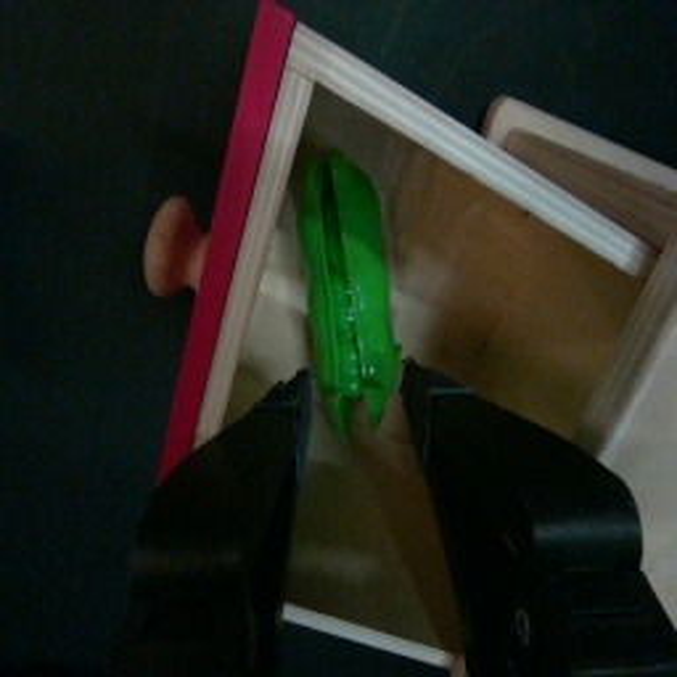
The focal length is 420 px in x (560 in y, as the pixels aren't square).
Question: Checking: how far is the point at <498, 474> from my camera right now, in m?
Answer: 0.082

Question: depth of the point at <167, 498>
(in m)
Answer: 0.076

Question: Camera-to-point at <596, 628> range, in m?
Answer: 0.065

